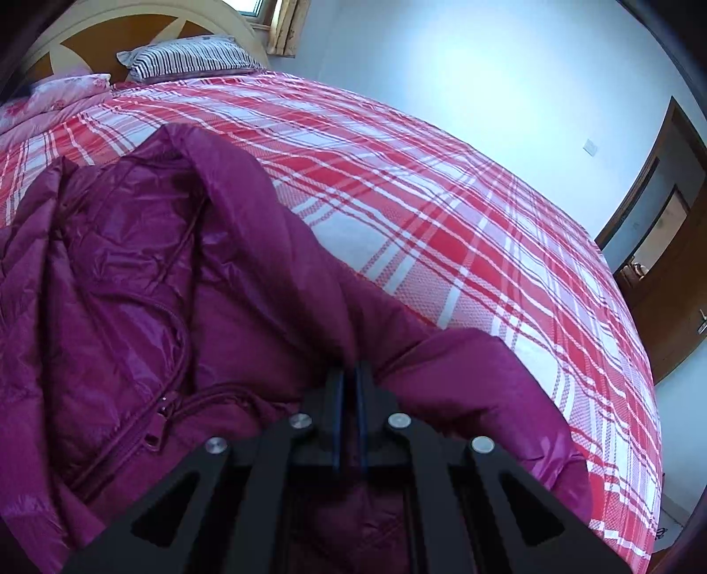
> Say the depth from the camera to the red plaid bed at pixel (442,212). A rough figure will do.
Close to 26 centimetres.
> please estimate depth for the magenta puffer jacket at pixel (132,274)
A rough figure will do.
The camera is 10 centimetres from the magenta puffer jacket at pixel (132,274).
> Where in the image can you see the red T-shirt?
I can't see the red T-shirt here.
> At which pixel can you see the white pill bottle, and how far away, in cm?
I don't see the white pill bottle anywhere in the frame.
